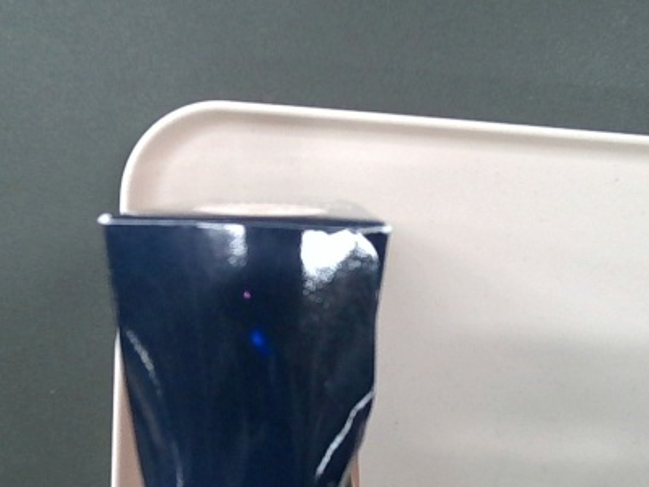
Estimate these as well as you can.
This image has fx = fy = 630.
estimated 3D distance, the surface at (368, 164) to the surface at (2, 249) (cm)	13.7
the surface at (55, 427) camera depth (cm)	23.2
estimated 3D distance, the surface at (55, 427) to the surface at (521, 34) (cm)	22.7
estimated depth of the surface at (542, 83) (cm)	23.5
the surface at (368, 164) depth (cm)	23.1
range to the surface at (549, 180) (cm)	23.6
